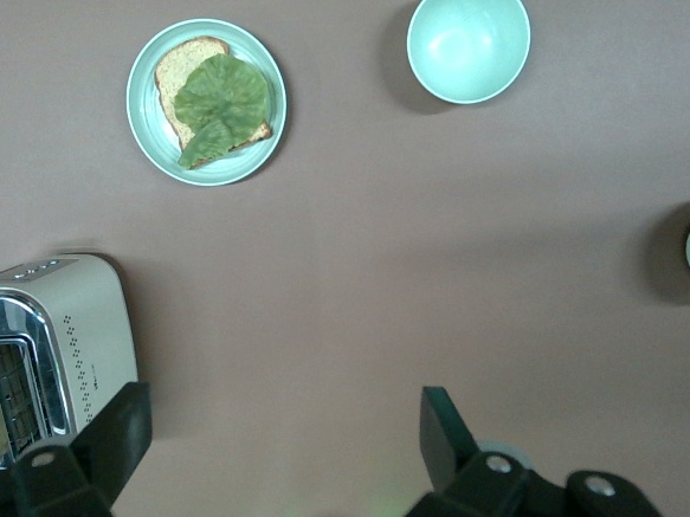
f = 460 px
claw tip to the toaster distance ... 0.404 m
